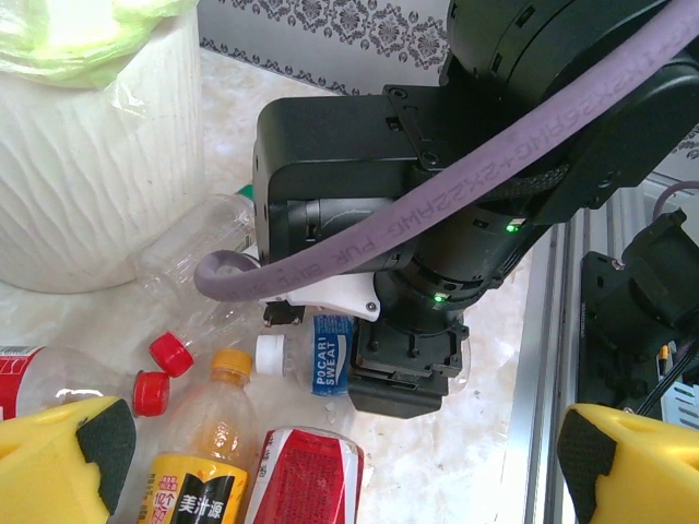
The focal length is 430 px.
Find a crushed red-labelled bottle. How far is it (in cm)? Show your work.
Pixel: (306, 475)
Endpoints: (257, 475), (362, 475)
Span in pixels = 362 - 257 = 105 px
Physical span ≈ 6.3 cm
Depth = focal length * physical span / span in pixels = 430 * 6.3 / 105 = 25.8 cm
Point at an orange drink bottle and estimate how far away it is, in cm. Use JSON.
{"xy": [208, 437], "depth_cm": 27.1}
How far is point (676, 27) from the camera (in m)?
0.093
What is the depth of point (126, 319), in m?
0.365
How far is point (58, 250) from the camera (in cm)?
32.2
